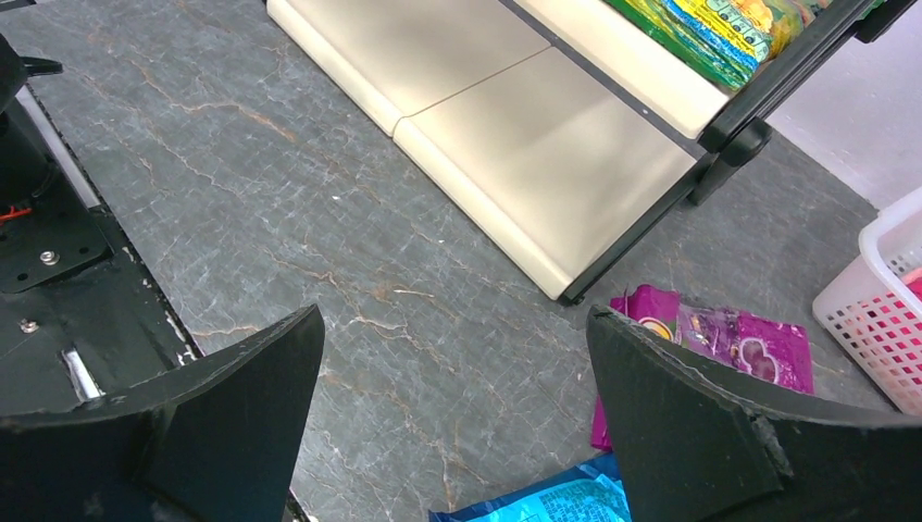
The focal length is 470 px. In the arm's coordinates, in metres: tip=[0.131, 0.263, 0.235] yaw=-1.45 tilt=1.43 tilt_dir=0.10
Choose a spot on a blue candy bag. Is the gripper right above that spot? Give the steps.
Blue candy bag: pixel (581, 495)
Where the gripper would land: (401, 444)
Gap right in the image ≈ 0.118 m
Gap up in the image ≈ -0.034 m
Image right, in the arm's axes = (cos(yaw), sin(yaw)) = (cos(-1.45), sin(-1.45)) = (0.121, -0.993)
Image up, in the arm's axes = (-sin(yaw), cos(yaw)) = (0.993, 0.121)
Move = gap right × image right + gap up × image up = 0.118 × (0.121, -0.993) + (-0.034) × (0.993, 0.121) = (-0.019, -0.121) m
Target = tip + move = (0.131, 0.263) + (-0.019, -0.121) = (0.112, 0.142) m
Distance to move = √((-0.019)² + (-0.121)²) = 0.122 m
Lined up (within 0.02 m)? 0.122 ≥ 0.02, so no
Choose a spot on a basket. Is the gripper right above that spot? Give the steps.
Basket: pixel (866, 307)
Where the gripper would land: (401, 444)
Gap right in the image ≈ 0.393 m
Gap up in the image ≈ 0.116 m
Image right, in the arm's axes = (cos(yaw), sin(yaw)) = (cos(-1.45), sin(-1.45)) = (0.121, -0.993)
Image up, in the arm's axes = (-sin(yaw), cos(yaw)) = (0.993, 0.121)
Move = gap right × image right + gap up × image up = 0.393 × (0.121, -0.993) + 0.116 × (0.993, 0.121) = (0.163, -0.376) m
Target = tip + move = (0.131, 0.263) + (0.163, -0.376) = (0.294, -0.113) m
Distance to move = √(0.163² + (-0.376)²) = 0.410 m
Lined up (within 0.02 m)? 0.410 ≥ 0.02, so no
